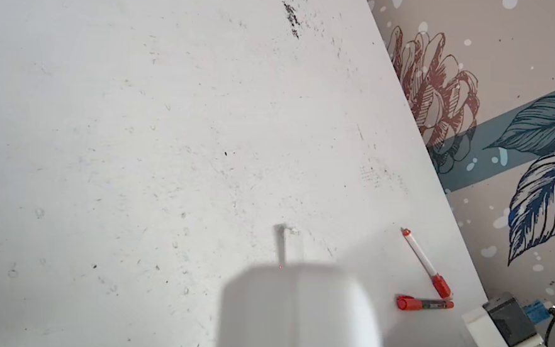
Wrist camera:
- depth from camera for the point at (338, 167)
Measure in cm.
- 48.0 cm
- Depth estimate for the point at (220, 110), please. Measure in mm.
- 365 mm
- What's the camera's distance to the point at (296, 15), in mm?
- 532 mm
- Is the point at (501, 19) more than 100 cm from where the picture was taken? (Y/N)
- N
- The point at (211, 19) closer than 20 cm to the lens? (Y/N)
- N
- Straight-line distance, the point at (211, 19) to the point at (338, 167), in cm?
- 20.1 cm
